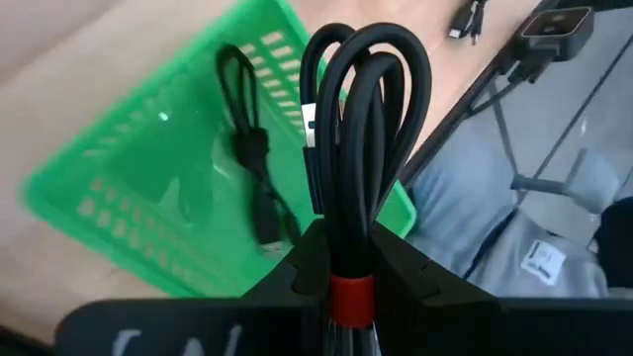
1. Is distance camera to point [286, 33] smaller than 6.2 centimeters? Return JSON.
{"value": false}
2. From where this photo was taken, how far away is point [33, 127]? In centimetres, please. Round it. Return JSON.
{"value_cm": 14}
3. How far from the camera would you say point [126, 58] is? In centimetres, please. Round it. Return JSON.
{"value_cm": 15}
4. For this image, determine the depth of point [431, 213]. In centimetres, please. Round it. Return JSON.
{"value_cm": 70}
